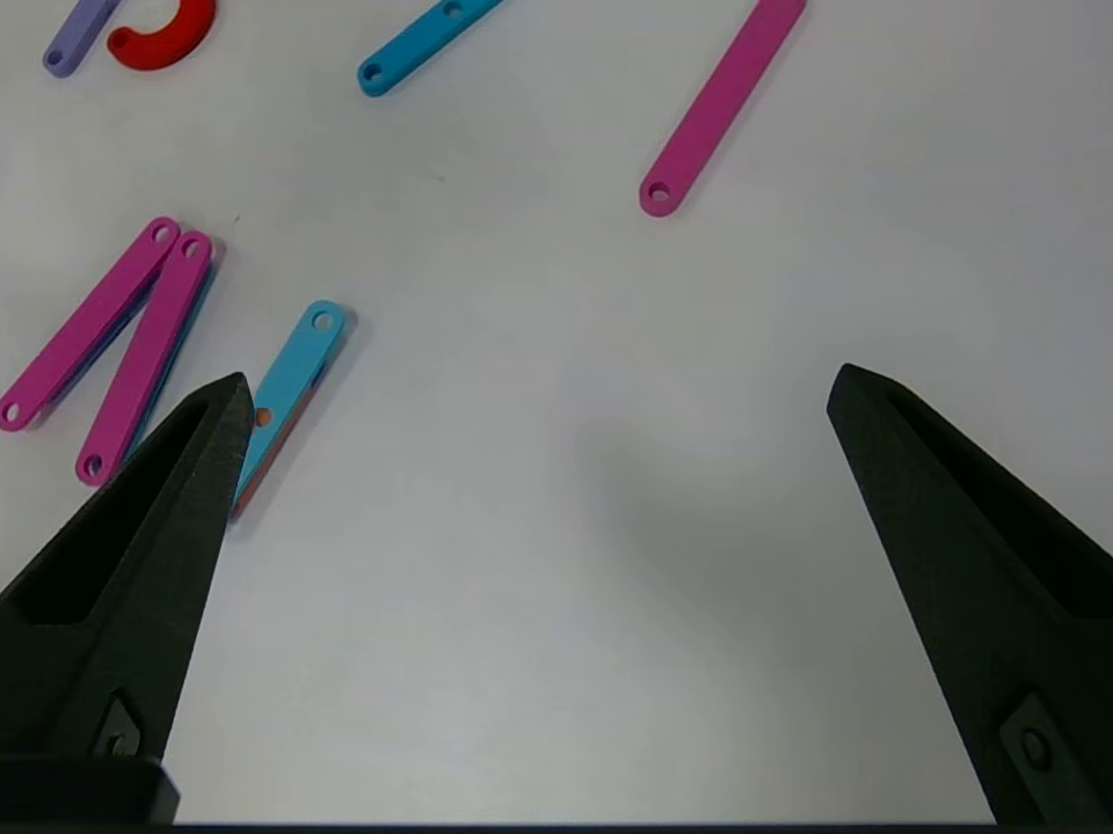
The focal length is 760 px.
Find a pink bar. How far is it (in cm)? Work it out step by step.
Position in the image: (104, 308)
Edge pixels: (2, 429), (175, 224)
Apparent span = sqrt((175 - 2)^2 + (429 - 224)^2) = 268 px
Actual span: about 12.8 cm
Depth = focal length * actual span / apparent span = 760 * 12.8 / 268 = 36.3 cm
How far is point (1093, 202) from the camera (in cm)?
29.4
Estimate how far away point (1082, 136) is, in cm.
30.1
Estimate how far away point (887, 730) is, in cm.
26.3
